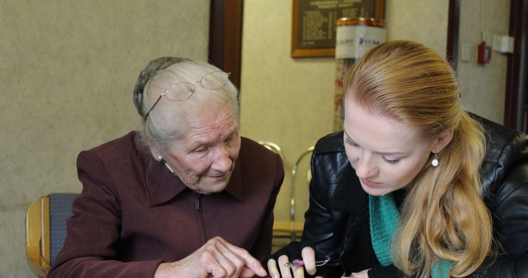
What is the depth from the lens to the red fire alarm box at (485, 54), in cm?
481.2
